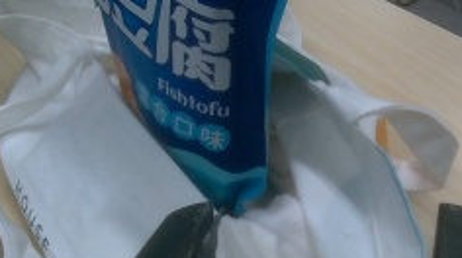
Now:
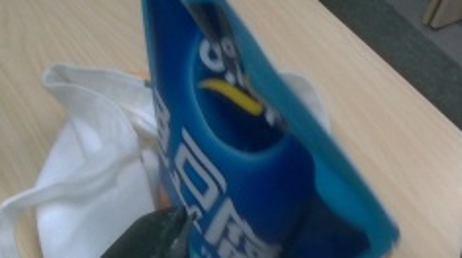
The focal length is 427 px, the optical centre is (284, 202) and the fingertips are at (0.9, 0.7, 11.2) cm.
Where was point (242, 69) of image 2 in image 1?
out of view
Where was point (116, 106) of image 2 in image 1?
[69, 31]
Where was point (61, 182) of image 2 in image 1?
[18, 103]
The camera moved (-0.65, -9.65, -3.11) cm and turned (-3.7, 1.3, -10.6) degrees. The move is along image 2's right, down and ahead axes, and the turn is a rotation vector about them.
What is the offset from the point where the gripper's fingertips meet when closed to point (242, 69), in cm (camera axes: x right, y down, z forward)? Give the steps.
Same point in image 1: out of view, so can't triangulate
Depth ≈ 14.3 cm
Right of the camera = (x - centre x) · depth / focal length = (242 - 284) · 14.3 / 427 = -1.4 cm
Down from the camera = (y - centre y) · depth / focal length = (69 - 202) · 14.3 / 427 = -4.5 cm
Offset = (right, down, depth) - fingertips = (-1.4, -4.5, 14.3) - (0.9, 0.7, 11.2) = (-2.3, -5.2, 3.1) cm
Is that point where the fingertips would close? no
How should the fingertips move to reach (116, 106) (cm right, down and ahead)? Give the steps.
Same point in image 1: (69, 31)
Lens distortion: small
Without the rotation = (69, 31) rotated by (3.7, -1.3, 10.6) degrees = (89, -44)
Shift in y = -44 - 106 = -150 px
Pixels from centre = -44 - 202 = -246 px
Depth = (focal length · move down - pixels from centre · move ahead) / shift = (427 · (-9.65) - (-246) · (-3.11)) / (-150) = (-4120.55 - 765.06) / (-150) = -4885.61 / (-150) = 32.6 cm
Right of the camera = (x - centre x) · depth / focal length = (116 - 284) · 32.6 / 427 = -12.8 cm
Down from the camera = (y - centre y) · depth / focal length = (106 - 202) · 32.6 / 427 = -7.3 cm
Offset = (right, down, depth) - fingertips = (-12.8, -7.3, 32.6) - (0.9, 0.7, 11.2) = (-13.7, -8.0, 21.4) cm
Is that point where the fingertips would close? no
